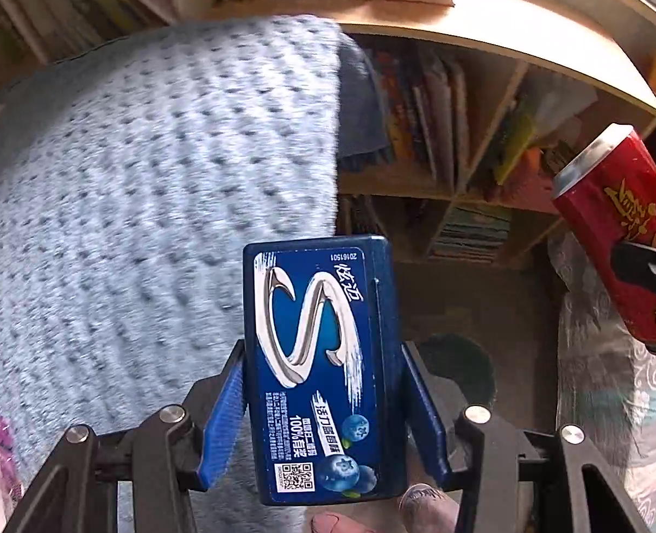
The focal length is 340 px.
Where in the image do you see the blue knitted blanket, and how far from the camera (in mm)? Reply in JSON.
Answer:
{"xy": [118, 194], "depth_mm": 207}

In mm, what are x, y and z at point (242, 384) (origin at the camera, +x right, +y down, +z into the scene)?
(-28, 38, 101)

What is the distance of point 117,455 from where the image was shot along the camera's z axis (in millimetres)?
61

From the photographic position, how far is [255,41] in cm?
26.1

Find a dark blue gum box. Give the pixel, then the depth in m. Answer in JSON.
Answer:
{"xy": [322, 367], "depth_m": 0.099}

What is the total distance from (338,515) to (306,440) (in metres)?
0.88

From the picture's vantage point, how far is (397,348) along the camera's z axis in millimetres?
102

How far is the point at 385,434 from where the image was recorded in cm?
9.4

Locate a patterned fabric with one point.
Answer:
(650, 422)

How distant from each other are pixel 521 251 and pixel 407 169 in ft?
1.54

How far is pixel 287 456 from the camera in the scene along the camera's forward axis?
92 mm

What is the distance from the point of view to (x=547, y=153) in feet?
1.78

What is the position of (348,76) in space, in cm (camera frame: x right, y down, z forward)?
(2.3, -20.7, 32.3)

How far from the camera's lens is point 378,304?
0.342ft

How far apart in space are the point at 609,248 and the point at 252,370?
0.15 m

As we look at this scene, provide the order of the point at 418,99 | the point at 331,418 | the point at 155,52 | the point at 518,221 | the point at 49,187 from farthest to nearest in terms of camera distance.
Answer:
the point at 518,221, the point at 418,99, the point at 155,52, the point at 49,187, the point at 331,418

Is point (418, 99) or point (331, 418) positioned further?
point (418, 99)

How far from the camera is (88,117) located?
24.2cm

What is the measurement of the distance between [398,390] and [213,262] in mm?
130
